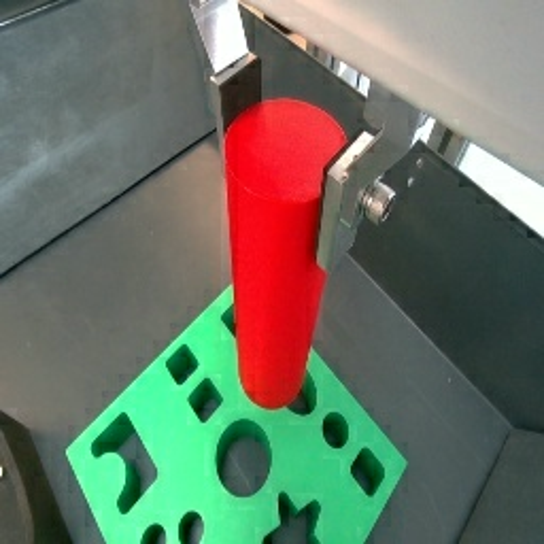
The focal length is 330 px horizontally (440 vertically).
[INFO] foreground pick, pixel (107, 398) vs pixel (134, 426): Pixel (134, 426)
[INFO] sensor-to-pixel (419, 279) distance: 41cm
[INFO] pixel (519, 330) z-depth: 34cm
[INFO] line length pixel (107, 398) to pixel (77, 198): 23cm
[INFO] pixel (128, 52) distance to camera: 49cm
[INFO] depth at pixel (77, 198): 48cm
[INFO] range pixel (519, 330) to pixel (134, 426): 39cm
